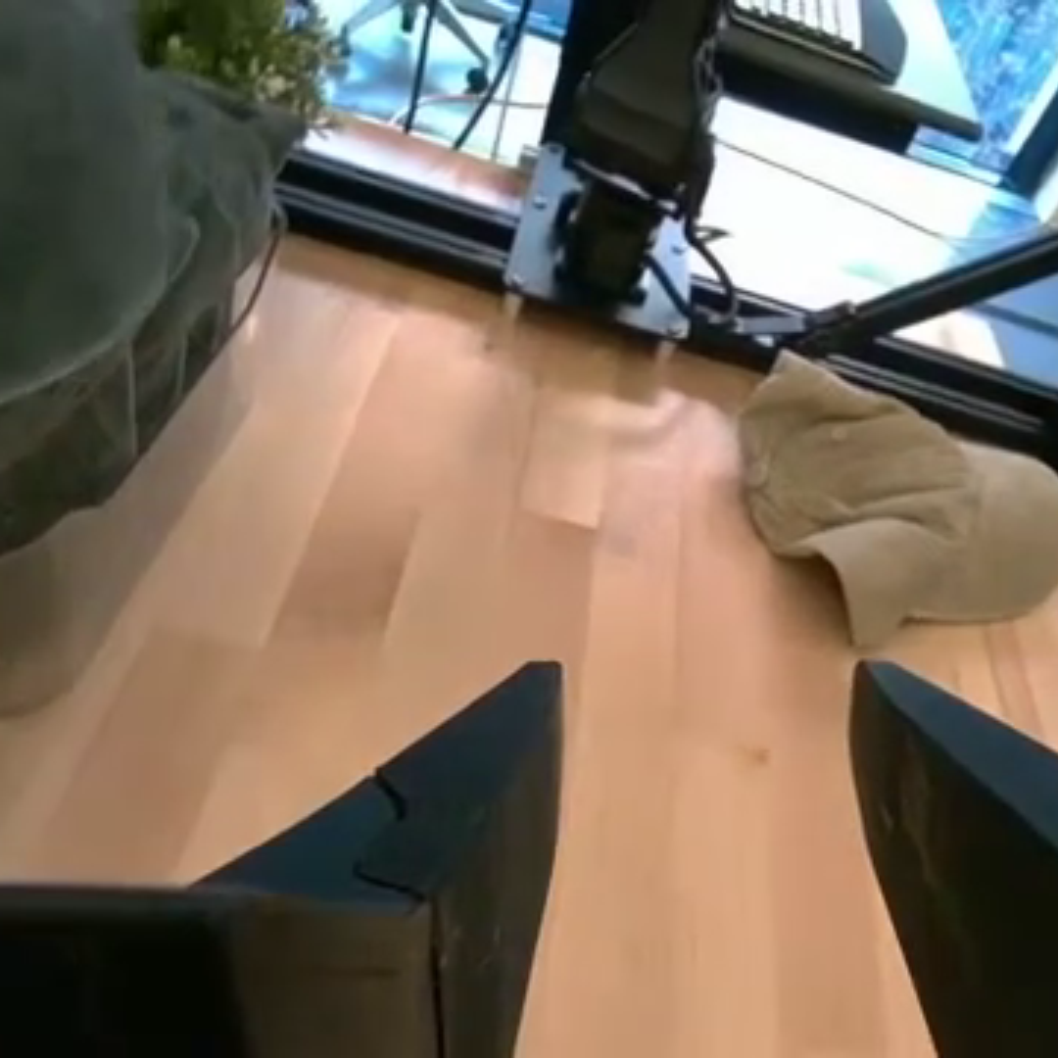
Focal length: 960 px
Measuring sideways from the tan hat, which edge of the frame, left or right, could a ruler reach only in the longest distance?
Answer: left
If the image were wrongly displayed as its mirror image, which way would one look from the plant to find the tan hat, left or right?
Answer: left
Relative to the plant, is the camera's pointing error a rightward one?
Answer: yes
